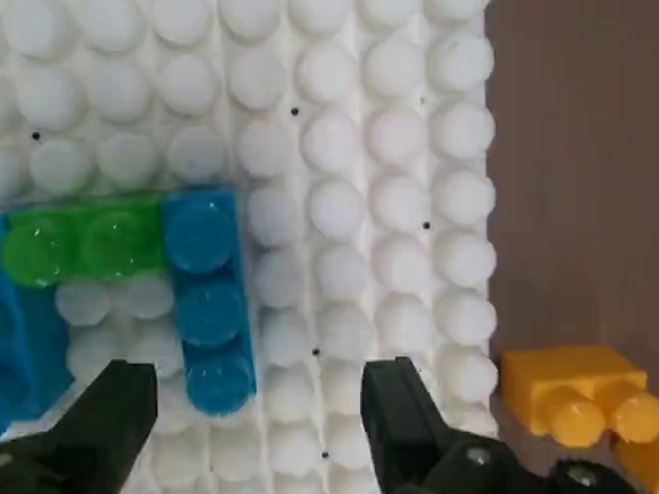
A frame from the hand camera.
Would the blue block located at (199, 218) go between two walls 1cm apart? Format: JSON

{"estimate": false}

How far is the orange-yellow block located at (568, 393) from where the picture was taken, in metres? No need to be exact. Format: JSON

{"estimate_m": 0.25}

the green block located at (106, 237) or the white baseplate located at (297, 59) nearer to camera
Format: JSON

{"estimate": "green block"}

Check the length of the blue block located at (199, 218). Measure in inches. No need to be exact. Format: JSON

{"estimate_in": 4}

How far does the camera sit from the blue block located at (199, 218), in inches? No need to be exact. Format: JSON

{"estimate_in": 7}

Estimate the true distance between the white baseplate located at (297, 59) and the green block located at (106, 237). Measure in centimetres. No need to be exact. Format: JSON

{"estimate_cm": 12}

